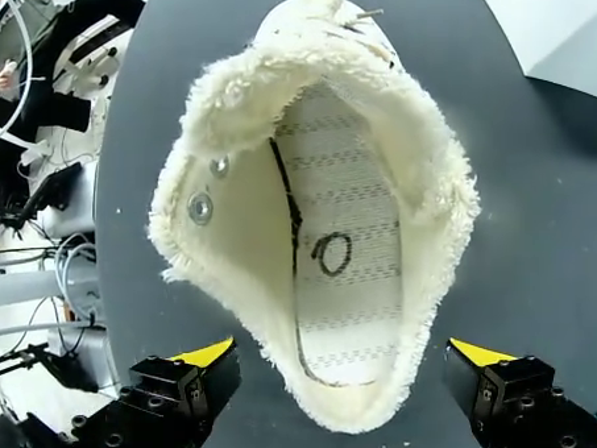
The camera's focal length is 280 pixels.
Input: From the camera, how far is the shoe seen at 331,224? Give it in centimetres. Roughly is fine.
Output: about 16 centimetres
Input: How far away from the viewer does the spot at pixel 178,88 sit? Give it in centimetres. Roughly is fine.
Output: about 19 centimetres
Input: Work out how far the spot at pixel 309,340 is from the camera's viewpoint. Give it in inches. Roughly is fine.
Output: about 6 inches
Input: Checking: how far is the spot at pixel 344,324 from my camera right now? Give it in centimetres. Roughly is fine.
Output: about 15 centimetres
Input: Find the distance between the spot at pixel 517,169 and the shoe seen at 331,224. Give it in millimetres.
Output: about 148 millimetres
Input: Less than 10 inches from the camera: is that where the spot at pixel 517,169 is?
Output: yes
